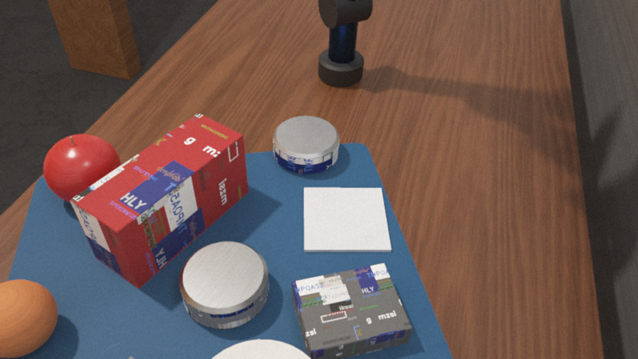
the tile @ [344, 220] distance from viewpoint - 58.0 cm
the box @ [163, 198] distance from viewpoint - 48.1 cm
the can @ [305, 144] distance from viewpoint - 62.6 cm
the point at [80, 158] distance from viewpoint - 54.3 cm
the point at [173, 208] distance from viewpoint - 50.0 cm
